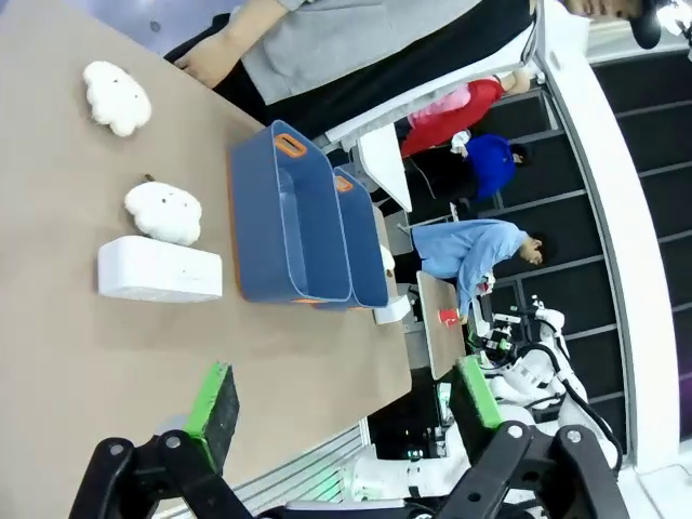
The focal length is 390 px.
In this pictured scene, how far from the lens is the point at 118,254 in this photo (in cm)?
32.2

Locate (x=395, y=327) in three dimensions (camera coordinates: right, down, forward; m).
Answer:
(0.150, 0.187, 1.169)

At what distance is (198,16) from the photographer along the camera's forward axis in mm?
1842

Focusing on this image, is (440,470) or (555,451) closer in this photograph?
(555,451)

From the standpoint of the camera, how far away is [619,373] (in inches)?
132.24

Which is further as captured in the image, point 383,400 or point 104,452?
point 383,400

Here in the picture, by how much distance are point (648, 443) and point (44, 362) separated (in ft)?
14.947

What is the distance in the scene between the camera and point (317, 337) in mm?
733

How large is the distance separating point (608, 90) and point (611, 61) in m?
0.441

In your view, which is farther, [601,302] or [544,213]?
[544,213]

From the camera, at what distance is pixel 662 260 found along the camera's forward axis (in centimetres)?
310.5

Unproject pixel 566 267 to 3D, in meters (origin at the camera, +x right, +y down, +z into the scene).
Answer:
(2.420, 0.025, 3.845)

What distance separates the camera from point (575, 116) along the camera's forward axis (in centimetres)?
367.5

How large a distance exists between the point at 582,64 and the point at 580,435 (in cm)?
515.1

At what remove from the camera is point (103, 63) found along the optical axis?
353mm

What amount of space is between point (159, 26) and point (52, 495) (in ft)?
6.762

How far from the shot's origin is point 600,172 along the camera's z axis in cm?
350.7

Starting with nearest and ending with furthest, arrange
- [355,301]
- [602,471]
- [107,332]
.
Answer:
[602,471], [107,332], [355,301]

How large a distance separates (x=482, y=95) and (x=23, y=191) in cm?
244.8

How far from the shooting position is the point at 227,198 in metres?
0.574

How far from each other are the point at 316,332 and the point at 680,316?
4114 mm

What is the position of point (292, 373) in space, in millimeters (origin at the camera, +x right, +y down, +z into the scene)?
(-89, 181, 637)

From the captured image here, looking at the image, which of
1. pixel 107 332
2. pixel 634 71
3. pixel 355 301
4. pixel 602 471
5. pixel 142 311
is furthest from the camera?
pixel 634 71
